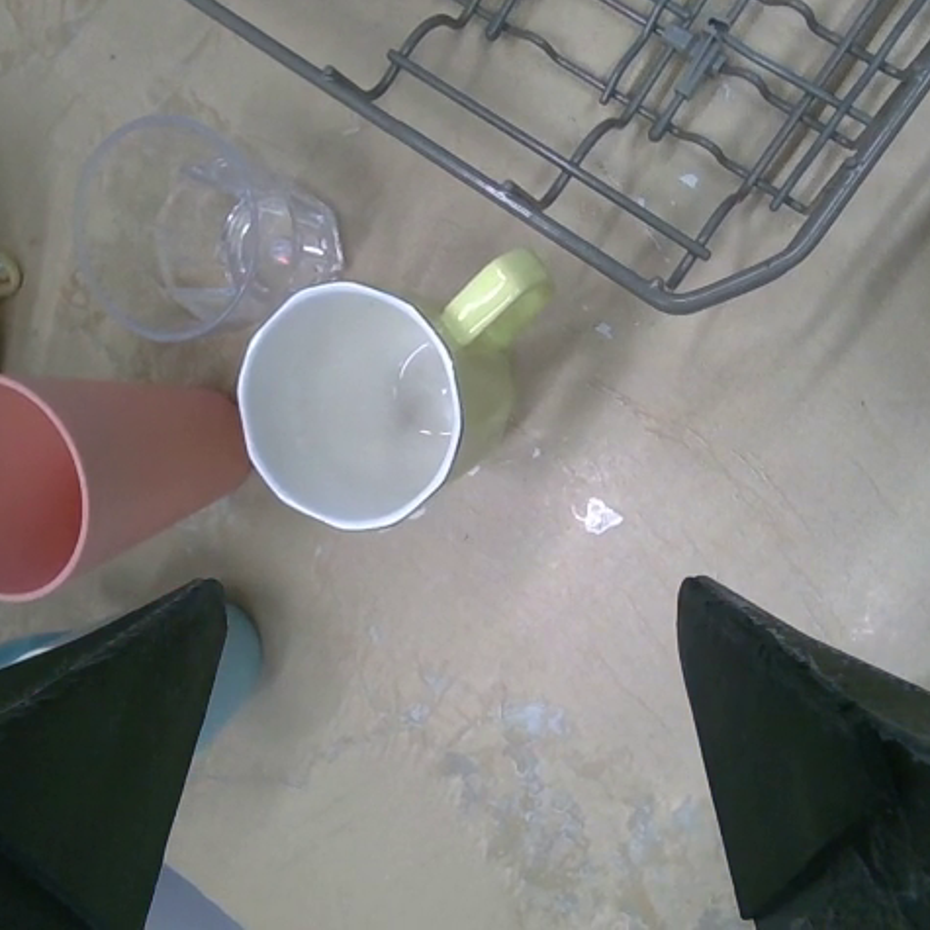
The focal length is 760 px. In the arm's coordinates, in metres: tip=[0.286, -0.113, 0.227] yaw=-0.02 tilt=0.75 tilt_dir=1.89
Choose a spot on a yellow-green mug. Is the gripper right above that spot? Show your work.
Yellow-green mug: pixel (349, 357)
Going straight down, the gripper lands at: (607, 462)
Gap right in the image: about -0.098 m
Gap up in the image: about 0.047 m
Image right, in the arm's axes = (cos(yaw), sin(yaw)) = (cos(-0.02), sin(-0.02)) = (1.000, -0.020)
Image up, in the arm's axes = (-sin(yaw), cos(yaw)) = (0.020, 1.000)
Move = gap right * image right + gap up * image up = -0.098 * (1.000, -0.020) + 0.047 * (0.020, 1.000) = (-0.097, 0.049) m
Goal = tip + move = (0.286, -0.113) + (-0.097, 0.049) = (0.189, -0.064) m
Distance to move = sqrt((-0.097)^2 + 0.049^2) = 0.109 m
Lined up (within 0.02 m)? 0.109 >= 0.02, so no
